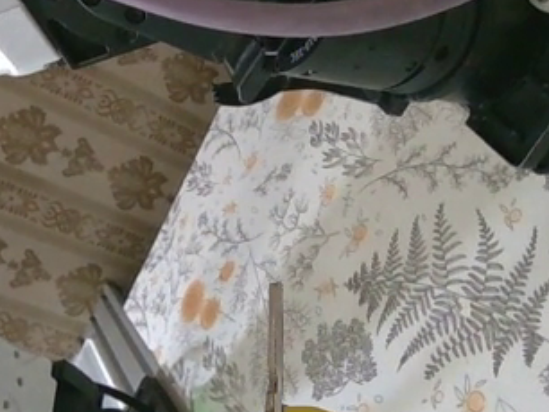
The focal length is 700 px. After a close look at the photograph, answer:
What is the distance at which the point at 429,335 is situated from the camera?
396mm

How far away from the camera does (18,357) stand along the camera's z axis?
1.484ft

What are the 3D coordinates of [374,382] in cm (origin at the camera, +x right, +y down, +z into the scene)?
(5.9, 10.4, 41.8)

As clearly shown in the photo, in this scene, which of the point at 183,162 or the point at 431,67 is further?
the point at 183,162

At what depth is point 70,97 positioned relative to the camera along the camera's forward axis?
77.1 cm

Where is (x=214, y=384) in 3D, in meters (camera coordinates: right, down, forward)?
(-0.048, 0.142, 0.561)

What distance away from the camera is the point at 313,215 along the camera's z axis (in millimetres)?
535

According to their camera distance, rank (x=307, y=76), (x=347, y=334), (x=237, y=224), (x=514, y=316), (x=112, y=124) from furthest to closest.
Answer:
(x=112, y=124) → (x=237, y=224) → (x=347, y=334) → (x=514, y=316) → (x=307, y=76)

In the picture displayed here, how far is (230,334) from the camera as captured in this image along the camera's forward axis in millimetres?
571

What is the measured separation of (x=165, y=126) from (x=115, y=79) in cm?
8.1

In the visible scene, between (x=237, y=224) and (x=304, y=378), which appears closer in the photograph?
(x=304, y=378)

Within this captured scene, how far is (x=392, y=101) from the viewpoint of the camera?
0.903 feet

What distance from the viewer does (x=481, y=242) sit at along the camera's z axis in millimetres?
390

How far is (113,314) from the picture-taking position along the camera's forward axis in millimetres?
782

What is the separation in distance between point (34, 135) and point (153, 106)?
5.42 inches

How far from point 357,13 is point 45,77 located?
2.156 feet

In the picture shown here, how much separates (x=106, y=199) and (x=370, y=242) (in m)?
0.436

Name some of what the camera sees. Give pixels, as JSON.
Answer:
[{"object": "key", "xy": [273, 355]}]
